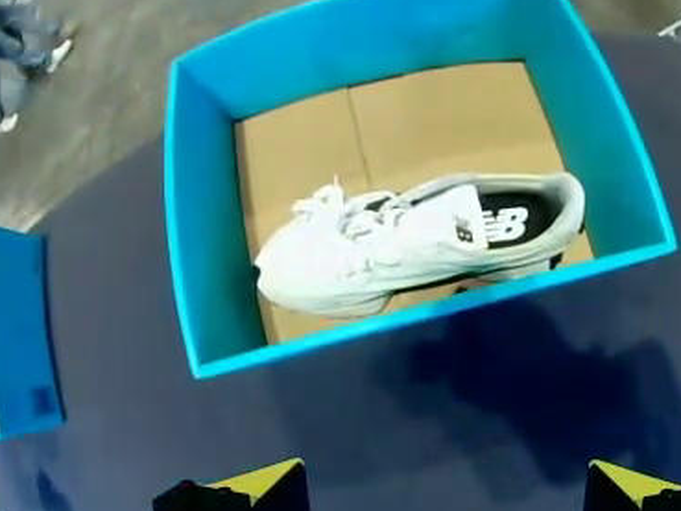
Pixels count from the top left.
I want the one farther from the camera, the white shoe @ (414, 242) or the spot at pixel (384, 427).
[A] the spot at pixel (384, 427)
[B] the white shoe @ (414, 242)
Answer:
[A] the spot at pixel (384, 427)
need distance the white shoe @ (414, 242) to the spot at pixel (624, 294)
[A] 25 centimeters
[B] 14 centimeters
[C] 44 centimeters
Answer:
[A] 25 centimeters
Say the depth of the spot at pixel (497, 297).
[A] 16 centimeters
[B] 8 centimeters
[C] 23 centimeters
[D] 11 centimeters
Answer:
[C] 23 centimeters
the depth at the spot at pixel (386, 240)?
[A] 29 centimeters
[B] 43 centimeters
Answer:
[A] 29 centimeters
